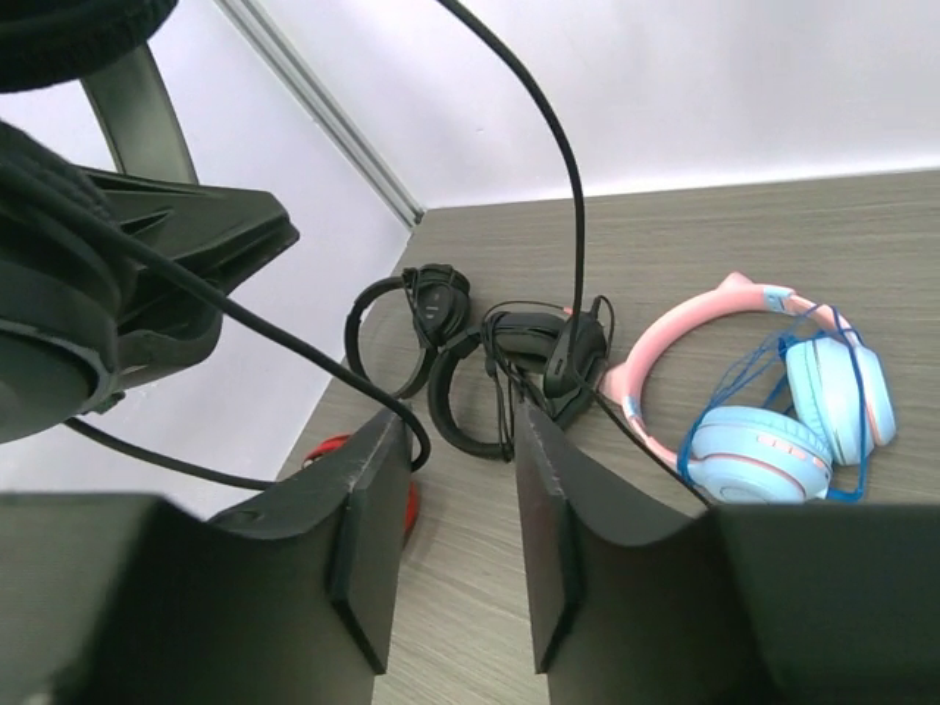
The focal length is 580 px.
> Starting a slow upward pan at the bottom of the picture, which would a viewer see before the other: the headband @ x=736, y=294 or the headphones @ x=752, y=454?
the headphones
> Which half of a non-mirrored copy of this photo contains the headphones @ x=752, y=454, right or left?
right
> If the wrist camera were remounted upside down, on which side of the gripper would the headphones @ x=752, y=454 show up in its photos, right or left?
left
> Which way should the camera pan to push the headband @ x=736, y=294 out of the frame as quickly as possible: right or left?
left
